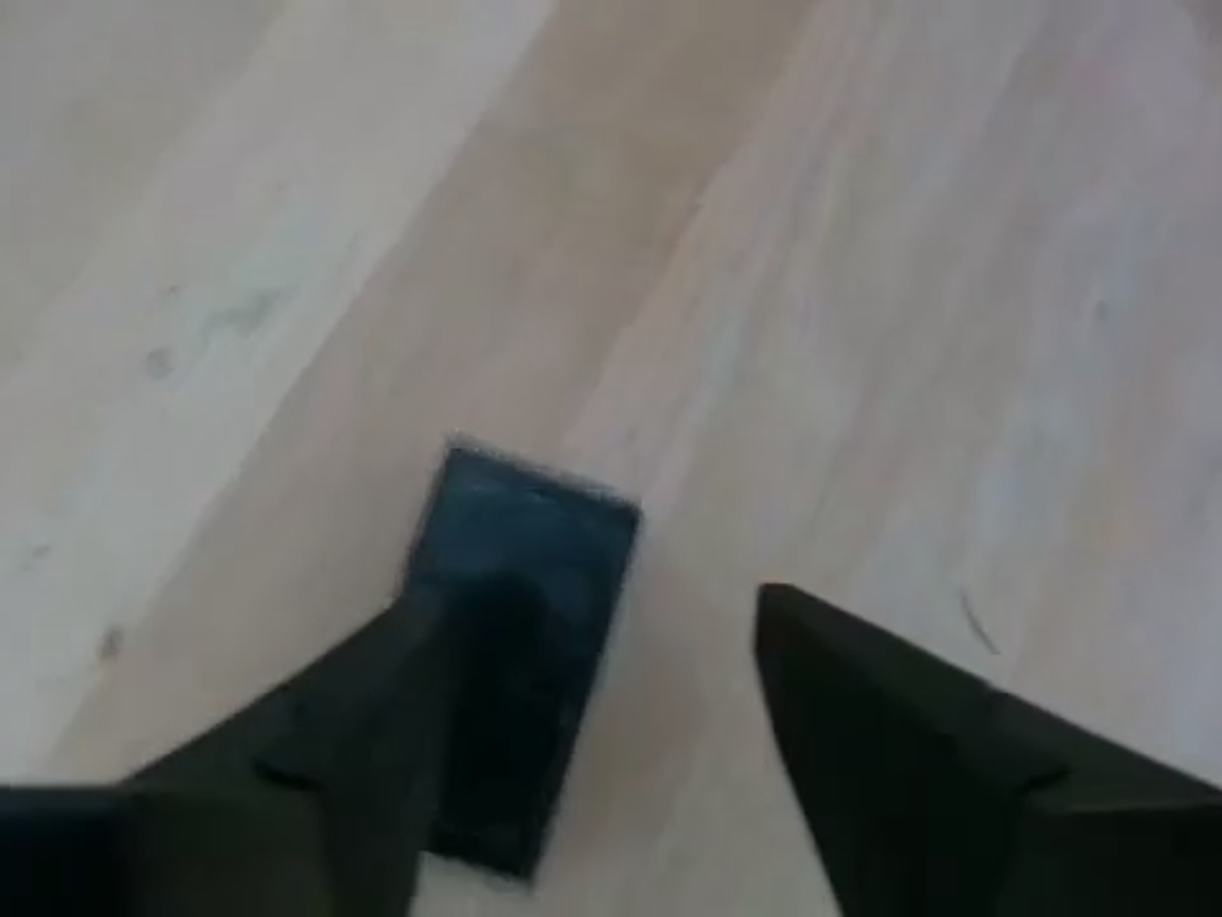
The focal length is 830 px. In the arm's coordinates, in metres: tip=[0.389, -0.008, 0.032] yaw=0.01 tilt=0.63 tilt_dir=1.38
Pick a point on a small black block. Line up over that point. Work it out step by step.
Small black block: at (518, 648)
Going straight down, the gripper lands at: (583, 619)
Gap right in the picture ≈ -0.009 m
Gap up in the picture ≈ -0.004 m
Picture right, in the arm's axes = (cos(yaw), sin(yaw)) = (cos(0.01), sin(0.01)) = (1.000, 0.010)
Picture up, in the arm's axes = (-sin(yaw), cos(yaw)) = (-0.010, 1.000)
Move = gap right × picture right + gap up × picture up = -0.009 × (1.000, 0.010) + (-0.004) × (-0.010, 1.000) = (-0.009, -0.004) m
New position = tip + move = (0.389, -0.008) + (-0.009, -0.004) = (0.380, -0.012) m
Distance to move = √((-0.009)² + (-0.004)²) = 0.010 m
Lined up before moving (within 0.02 m)? 0.010 < 0.02, so yes
